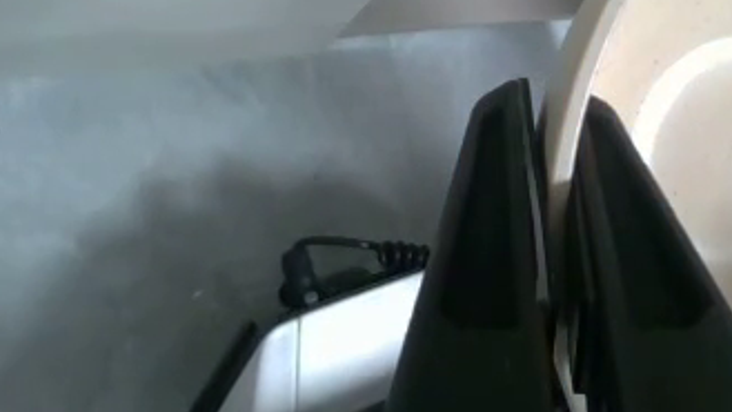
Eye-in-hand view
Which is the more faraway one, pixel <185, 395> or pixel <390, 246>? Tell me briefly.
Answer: For pixel <185, 395> versus pixel <390, 246>, the deeper object is pixel <185, 395>.
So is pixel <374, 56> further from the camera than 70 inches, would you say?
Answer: no
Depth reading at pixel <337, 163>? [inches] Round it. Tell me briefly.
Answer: From the viewpoint of this photo, pixel <337, 163> is 33 inches away.
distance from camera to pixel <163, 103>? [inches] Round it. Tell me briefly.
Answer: From where the picture was taken, pixel <163, 103> is about 31 inches away.
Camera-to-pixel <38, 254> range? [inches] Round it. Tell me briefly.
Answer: The camera sees pixel <38, 254> at a depth of 30 inches.
